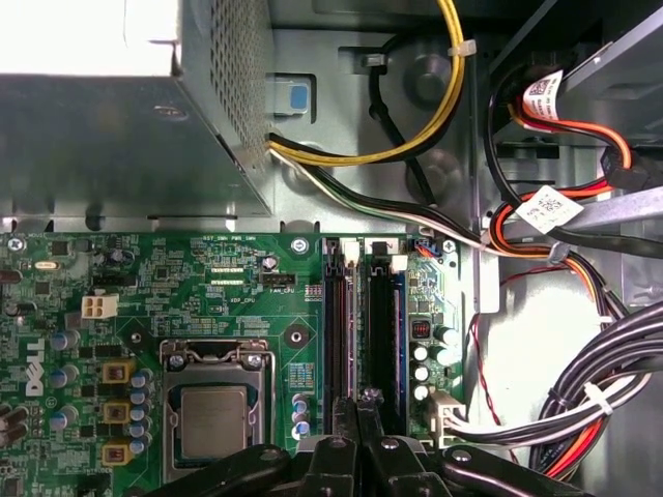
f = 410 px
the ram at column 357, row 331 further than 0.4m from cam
no
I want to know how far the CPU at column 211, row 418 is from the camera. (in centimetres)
18.7cm
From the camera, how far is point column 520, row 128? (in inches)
7.5in
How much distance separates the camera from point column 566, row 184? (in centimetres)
21.2cm
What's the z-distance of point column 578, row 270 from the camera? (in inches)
7.0in
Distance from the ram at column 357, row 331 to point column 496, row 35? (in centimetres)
16.9cm
